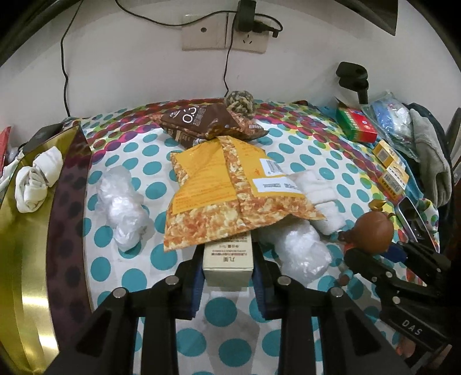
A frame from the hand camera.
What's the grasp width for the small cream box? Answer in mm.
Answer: 28
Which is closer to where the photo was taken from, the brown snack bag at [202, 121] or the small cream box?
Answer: small cream box
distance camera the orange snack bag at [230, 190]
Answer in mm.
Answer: 110
